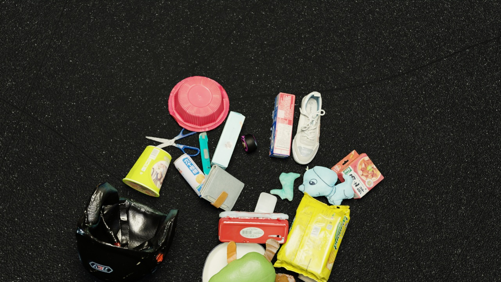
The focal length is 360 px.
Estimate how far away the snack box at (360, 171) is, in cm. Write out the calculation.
Edge pixels: (345, 156), (371, 189)
True size ≈ 13.7 cm
Apparent size = √((371 - 345)² + (189 - 156)²) = 42 px
Depth = focal length × true size / apparent size = 360 × 13.7 / 42 = 117.4 cm
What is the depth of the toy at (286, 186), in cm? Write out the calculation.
Edge pixels: (291, 172), (282, 199)
True size ≈ 9.0 cm
Apparent size = √((291 - 282)² + (199 - 172)²) = 28 px
Depth = focal length × true size / apparent size = 360 × 9.0 / 28 = 115.7 cm
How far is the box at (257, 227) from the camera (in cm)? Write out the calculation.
Edge pixels: (218, 226), (288, 228)
True size ≈ 20.5 cm
Apparent size = √((288 - 218)² + (228 - 226)²) = 70 px
Depth = focal length × true size / apparent size = 360 × 20.5 / 70 = 105.4 cm
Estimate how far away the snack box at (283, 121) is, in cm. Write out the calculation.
Edge pixels: (285, 93), (279, 157)
True size ≈ 21.0 cm
Apparent size = √((285 - 279)² + (157 - 93)²) = 64 px
Depth = focal length × true size / apparent size = 360 × 21.0 / 64 = 118.1 cm
